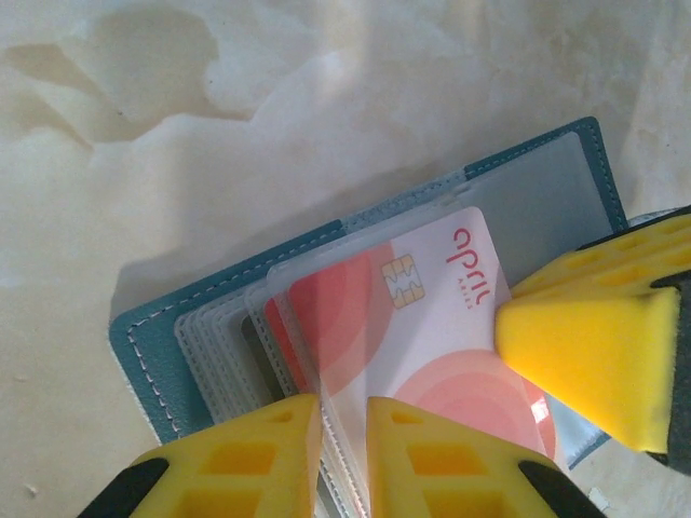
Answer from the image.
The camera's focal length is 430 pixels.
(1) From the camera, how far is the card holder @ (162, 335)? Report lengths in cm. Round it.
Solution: From where the picture was taken, the card holder @ (162, 335) is about 9 cm away.
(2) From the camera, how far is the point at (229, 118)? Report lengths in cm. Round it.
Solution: From where the picture was taken, the point at (229, 118) is about 10 cm away.
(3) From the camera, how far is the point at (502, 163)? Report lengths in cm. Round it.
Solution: From where the picture was taken, the point at (502, 163) is about 13 cm away.
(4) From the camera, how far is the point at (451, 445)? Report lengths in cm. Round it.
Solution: From where the picture was taken, the point at (451, 445) is about 7 cm away.
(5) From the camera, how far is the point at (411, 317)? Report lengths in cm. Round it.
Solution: From where the picture was taken, the point at (411, 317) is about 10 cm away.
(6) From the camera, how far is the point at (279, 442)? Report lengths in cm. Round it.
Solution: From where the picture was taken, the point at (279, 442) is about 7 cm away.
